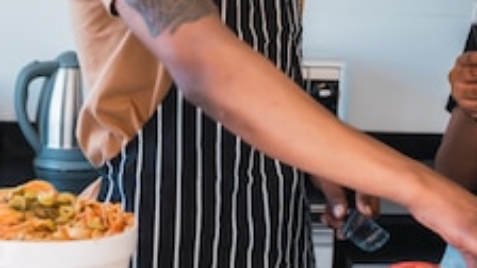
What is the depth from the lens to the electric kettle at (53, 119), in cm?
302.3
